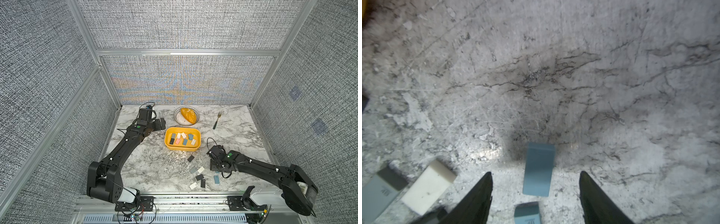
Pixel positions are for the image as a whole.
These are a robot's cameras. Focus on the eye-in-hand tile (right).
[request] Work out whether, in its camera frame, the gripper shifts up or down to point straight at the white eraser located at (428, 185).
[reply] Down
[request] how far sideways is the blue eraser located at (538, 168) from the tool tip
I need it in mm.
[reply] Right by 1 mm
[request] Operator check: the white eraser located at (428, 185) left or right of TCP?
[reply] Left
